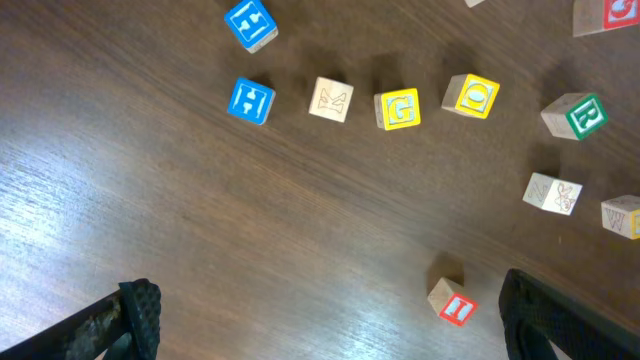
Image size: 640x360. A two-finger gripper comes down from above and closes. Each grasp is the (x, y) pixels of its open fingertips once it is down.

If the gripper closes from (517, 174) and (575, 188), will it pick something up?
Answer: Yes

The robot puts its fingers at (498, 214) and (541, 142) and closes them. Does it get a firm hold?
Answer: No

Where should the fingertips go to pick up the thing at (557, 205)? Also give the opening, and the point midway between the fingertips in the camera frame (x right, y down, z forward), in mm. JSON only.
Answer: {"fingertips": [[520, 224], [562, 153]], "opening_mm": 79, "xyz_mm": [219, 9, 320]}

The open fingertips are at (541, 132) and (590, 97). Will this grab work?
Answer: Yes

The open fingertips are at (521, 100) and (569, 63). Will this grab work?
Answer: No

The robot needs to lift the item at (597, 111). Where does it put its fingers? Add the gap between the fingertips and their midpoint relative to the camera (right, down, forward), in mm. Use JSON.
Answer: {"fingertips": [[545, 82], [586, 145]], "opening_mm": 78, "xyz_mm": [231, -62, 303]}

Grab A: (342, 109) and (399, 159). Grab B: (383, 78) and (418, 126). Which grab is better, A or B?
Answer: B

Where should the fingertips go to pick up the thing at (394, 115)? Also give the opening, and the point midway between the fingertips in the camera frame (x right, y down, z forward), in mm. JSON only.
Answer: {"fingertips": [[363, 113], [421, 104]], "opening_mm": 54, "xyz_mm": [65, -65, 293]}

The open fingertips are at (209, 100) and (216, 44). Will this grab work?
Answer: No

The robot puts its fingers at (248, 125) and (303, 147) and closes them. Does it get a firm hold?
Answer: No

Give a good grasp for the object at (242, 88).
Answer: [[226, 90], [283, 112]]

